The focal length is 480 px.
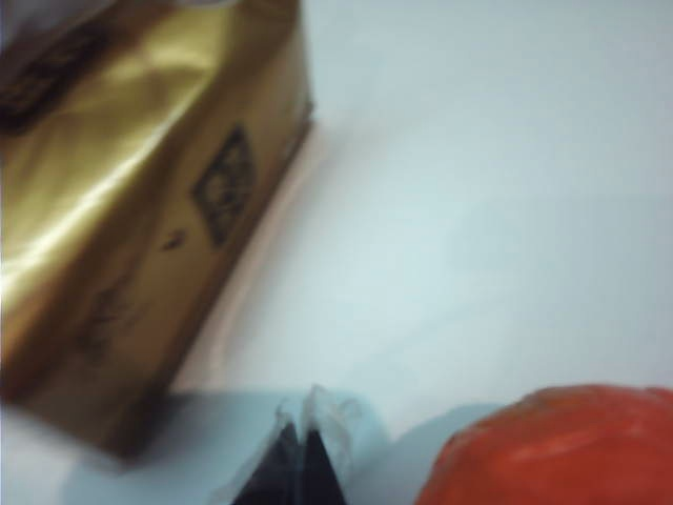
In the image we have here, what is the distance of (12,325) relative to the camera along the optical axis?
0.08 meters

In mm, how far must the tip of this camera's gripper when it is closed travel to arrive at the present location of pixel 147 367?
47

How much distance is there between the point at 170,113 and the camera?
0.11m

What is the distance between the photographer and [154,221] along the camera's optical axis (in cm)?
10.6

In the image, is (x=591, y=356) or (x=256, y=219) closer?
(x=591, y=356)

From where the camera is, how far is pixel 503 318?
145 mm

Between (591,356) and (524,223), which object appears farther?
(524,223)

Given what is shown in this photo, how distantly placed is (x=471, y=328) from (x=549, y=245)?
0.138 ft

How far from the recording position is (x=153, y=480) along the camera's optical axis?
12.2 centimetres

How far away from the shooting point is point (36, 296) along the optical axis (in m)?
0.09

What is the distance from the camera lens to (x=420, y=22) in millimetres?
227

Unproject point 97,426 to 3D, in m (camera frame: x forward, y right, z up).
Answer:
(0.105, -0.054, -0.038)

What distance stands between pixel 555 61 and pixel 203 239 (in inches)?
6.84

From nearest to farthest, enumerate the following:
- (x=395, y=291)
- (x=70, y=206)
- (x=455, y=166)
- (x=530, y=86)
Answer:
(x=70, y=206)
(x=395, y=291)
(x=455, y=166)
(x=530, y=86)

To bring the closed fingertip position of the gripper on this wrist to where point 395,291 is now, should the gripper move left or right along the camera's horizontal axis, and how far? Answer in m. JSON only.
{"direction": "right", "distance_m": 0.025}

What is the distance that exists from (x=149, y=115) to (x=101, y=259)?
0.120 ft

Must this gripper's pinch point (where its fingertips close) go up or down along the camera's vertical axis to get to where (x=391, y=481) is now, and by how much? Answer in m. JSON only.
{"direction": "down", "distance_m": 0.020}

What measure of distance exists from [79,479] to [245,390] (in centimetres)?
4.6

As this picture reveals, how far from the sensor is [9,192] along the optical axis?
9.6 centimetres

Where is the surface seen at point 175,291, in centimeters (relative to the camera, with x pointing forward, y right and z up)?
(12.1, -4.3, -1.0)

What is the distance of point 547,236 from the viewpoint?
161 mm

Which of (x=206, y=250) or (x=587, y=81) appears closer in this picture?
(x=206, y=250)

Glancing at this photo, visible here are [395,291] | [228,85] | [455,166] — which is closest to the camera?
[228,85]

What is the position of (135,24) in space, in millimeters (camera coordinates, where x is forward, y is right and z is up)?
(124, -54, 59)

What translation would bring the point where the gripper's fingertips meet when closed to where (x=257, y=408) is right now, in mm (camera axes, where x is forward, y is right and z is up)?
(37, -15, -5)

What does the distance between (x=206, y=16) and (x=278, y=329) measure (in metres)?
0.09

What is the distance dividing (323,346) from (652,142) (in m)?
0.15
